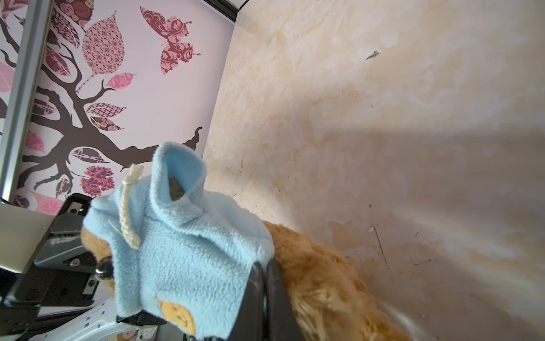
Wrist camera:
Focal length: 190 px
Q: Find which of pixel 417,40 and the shirt at 192,245 lies farther from the camera.
Options: the shirt at 192,245 | pixel 417,40
A: pixel 417,40
Q: Taking pixel 437,206 as the reference, how far behind it is pixel 115,130 in depth?
Options: 19.4 cm | 42.7 cm | 93.8 cm | 206.1 cm
A: 42.7 cm
Q: Estimate the distance between the camera and pixel 397,187.
Options: 17.4 cm | 8.1 cm
A: 17.4 cm
